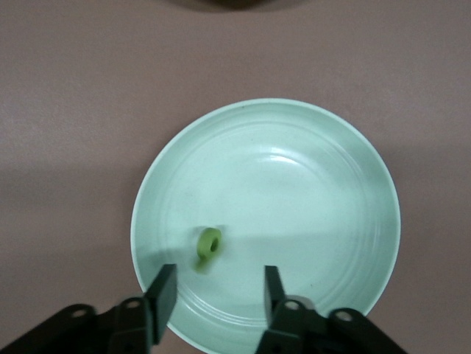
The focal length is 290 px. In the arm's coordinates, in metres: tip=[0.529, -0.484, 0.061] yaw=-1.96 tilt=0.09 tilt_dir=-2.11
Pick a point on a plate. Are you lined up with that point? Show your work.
Plate: at (324, 220)
Spot straight below the gripper: (217, 252)
Offset right in the picture: about 0.086 m
Offset up in the picture: about 0.022 m
Picture right, in the arm's axes = (cos(yaw), sin(yaw)) = (cos(-1.96), sin(-1.96)) = (-0.379, -0.925)
Picture up, in the arm's axes = (-sin(yaw), cos(yaw)) = (0.925, -0.379)
Move = offset right * picture right + offset up * picture up = 0.086 * (-0.379, -0.925) + 0.022 * (0.925, -0.379) = (-0.012, -0.088) m
Goal = tip + move = (0.529, -0.484) + (-0.012, -0.088) = (0.517, -0.572) m
Length of the move = sqrt((-0.012)^2 + (-0.088)^2) = 0.089 m
Lined up (within 0.02 m)? 0.089 >= 0.02, so no
